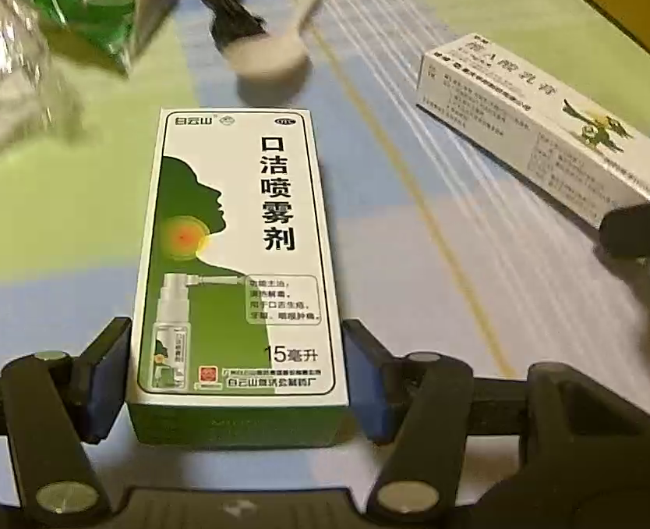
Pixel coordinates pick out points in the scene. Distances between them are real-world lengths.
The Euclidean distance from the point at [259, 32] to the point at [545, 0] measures 19.0 centimetres.
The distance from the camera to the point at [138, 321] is 14.3 centimetres.
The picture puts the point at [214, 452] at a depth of 16.7 centimetres.
